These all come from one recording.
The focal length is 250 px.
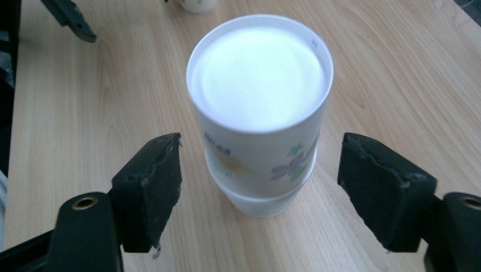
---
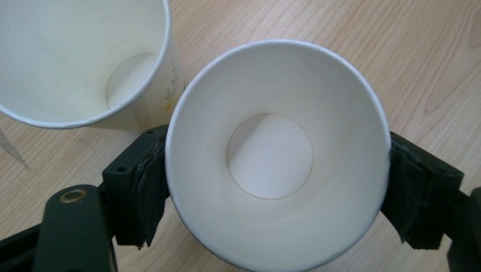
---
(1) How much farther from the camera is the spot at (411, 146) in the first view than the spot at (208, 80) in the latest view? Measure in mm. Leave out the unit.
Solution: 167
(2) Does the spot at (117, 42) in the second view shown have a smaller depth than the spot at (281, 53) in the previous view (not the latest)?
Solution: No.
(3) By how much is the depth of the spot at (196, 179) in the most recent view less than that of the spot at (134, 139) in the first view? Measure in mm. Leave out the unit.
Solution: 195
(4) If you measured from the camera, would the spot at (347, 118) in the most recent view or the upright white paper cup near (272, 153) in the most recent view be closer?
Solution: spot at (347, 118) in the most recent view
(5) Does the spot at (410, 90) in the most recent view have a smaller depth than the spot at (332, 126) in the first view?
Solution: Yes.
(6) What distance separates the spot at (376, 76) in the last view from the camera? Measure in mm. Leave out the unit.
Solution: 166
